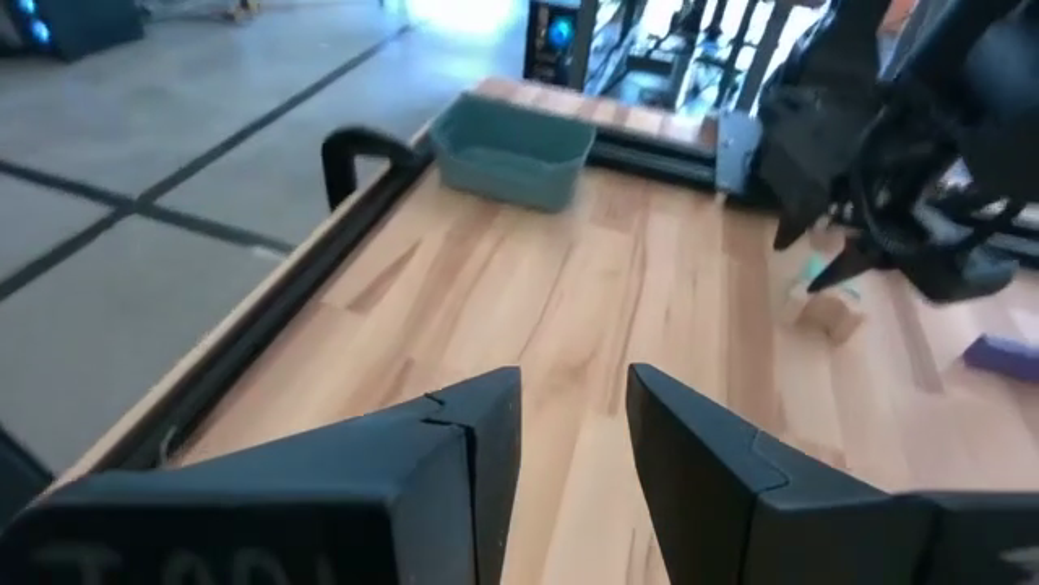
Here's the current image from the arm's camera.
- Can you estimate how far the blue block at (1004, 356) is from the teal tray at (510, 148)? Report lengths in meters. No need to be exact. Leave out the unit.
= 0.48
- I want to know how far the blue block at (1004, 356) is from the camera. Report lengths in meters. No need to be exact. Leave out the unit.
= 0.41
- Estimate the distance between the camera and the teal tray. Report lengths in meters. No need to be exact. Leave out the unit.
= 0.57
